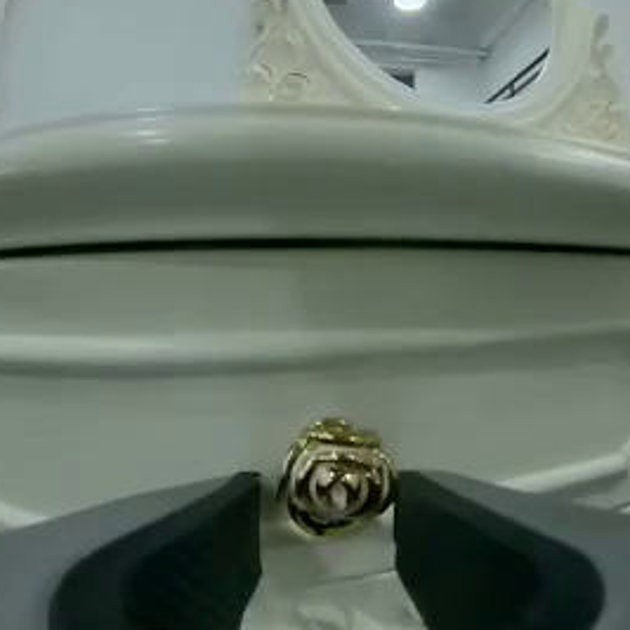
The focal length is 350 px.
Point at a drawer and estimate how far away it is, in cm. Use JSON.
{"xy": [76, 383], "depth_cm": 9.9}
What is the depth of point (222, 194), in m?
0.09
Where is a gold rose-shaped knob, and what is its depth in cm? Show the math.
Position in the image: (338, 480)
Opposite edges: (308, 428), (357, 525)
Size in pixels = sqrt((357 - 308)^2 + (525 - 428)^2) = 109 px
Physical size ≈ 3.2 cm
Depth = focal length * physical size / size in pixels = 350 * 3.2 / 109 = 10.3 cm
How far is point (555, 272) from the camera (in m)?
0.11
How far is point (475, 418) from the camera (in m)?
0.11
